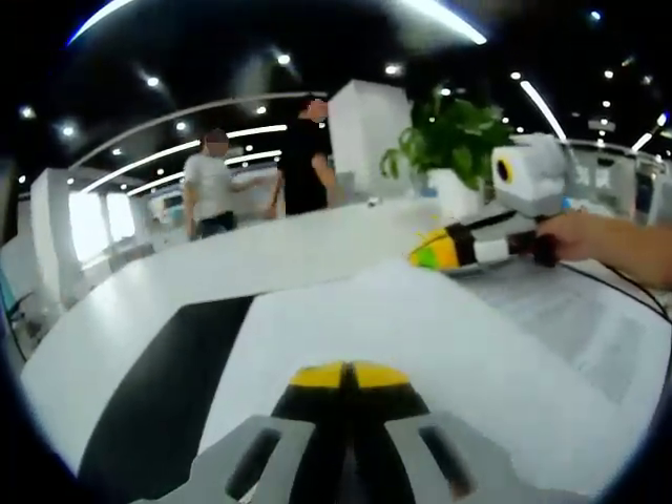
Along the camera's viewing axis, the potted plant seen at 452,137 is 417 millimetres out.
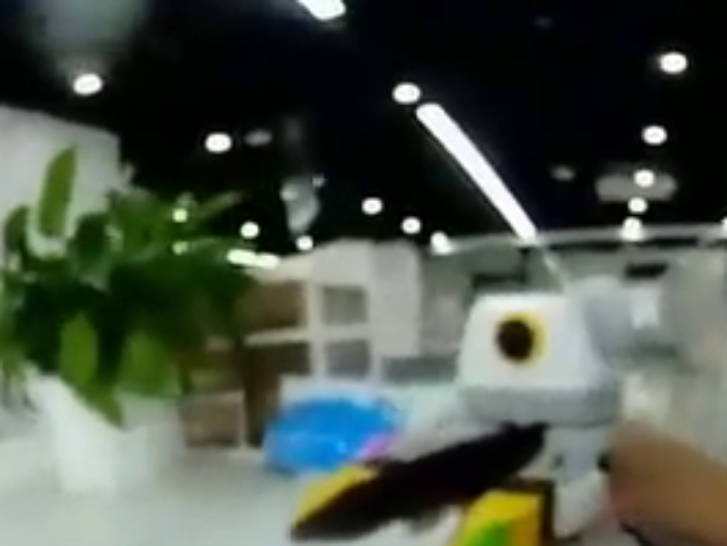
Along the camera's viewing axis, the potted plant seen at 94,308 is 485 millimetres out.
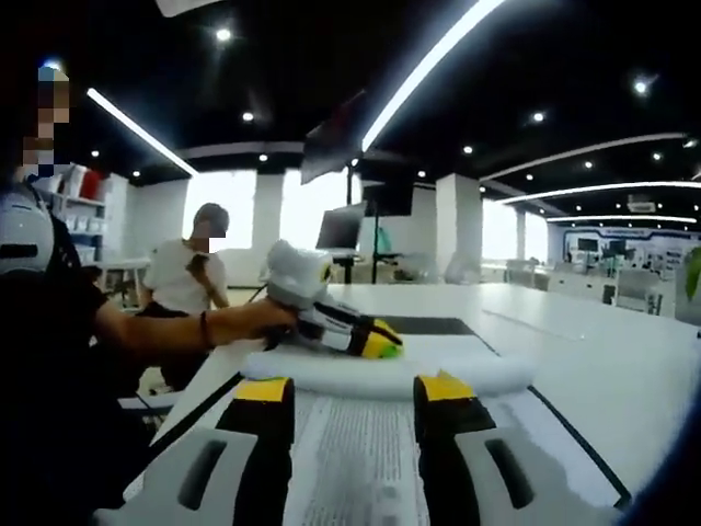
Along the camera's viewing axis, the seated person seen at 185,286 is 909 millimetres out.
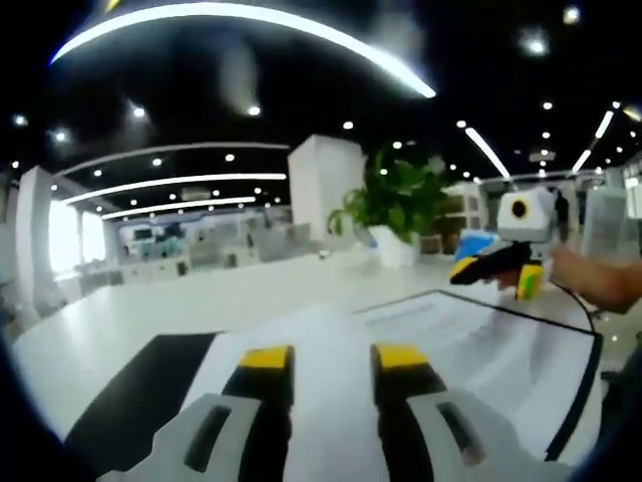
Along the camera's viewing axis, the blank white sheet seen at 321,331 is 263 millimetres out.
